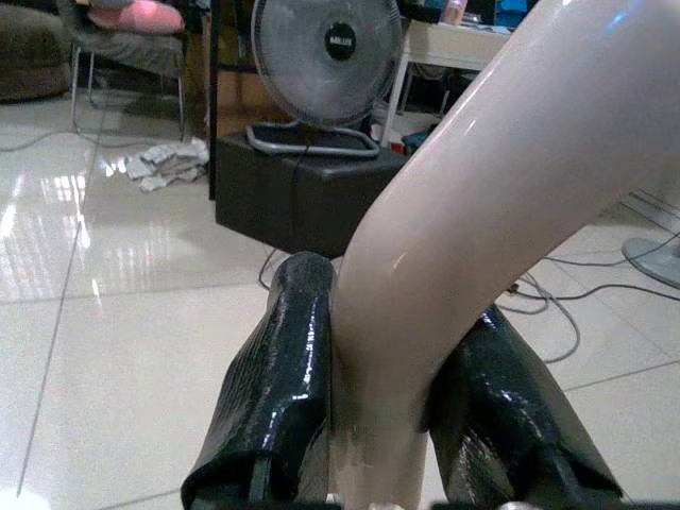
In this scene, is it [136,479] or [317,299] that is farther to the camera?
[136,479]

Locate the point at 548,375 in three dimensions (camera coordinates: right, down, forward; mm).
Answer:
(30, 18, 63)

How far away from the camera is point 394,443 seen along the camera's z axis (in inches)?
3.01

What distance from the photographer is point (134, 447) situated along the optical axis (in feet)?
2.473

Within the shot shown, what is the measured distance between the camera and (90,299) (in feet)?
3.304

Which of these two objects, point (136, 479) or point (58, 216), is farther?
point (58, 216)

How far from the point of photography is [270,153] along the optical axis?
3.838 ft

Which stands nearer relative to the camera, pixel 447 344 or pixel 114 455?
pixel 447 344

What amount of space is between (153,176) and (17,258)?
1.746 feet

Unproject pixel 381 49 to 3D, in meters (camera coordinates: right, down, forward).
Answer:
(0.109, -0.535, 1.150)

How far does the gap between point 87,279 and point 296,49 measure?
773 millimetres

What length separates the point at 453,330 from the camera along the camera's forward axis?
62 millimetres

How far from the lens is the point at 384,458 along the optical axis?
0.079 metres

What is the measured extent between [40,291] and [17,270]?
10.8 cm

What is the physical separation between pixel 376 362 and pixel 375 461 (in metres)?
0.027

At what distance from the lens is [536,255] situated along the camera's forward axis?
62 mm

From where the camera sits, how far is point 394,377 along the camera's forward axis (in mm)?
66
